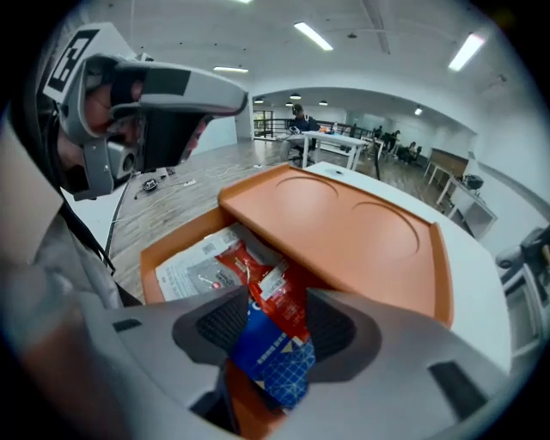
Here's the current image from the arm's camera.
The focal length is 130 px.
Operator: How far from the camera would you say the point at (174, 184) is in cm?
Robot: I'd say 209.6 centimeters.
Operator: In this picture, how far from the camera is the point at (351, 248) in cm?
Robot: Somewhere near 9.7 centimeters.
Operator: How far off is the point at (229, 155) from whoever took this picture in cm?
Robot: The depth is 333.4 centimeters.
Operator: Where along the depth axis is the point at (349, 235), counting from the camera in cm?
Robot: Roughly 10.8 centimeters.
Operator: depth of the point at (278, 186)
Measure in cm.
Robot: That's 16.9 centimeters.
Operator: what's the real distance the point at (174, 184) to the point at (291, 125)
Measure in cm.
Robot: It comes to 250.5 centimeters.
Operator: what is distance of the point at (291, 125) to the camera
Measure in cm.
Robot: About 207.4 centimeters.
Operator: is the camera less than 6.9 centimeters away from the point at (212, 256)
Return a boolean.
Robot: false
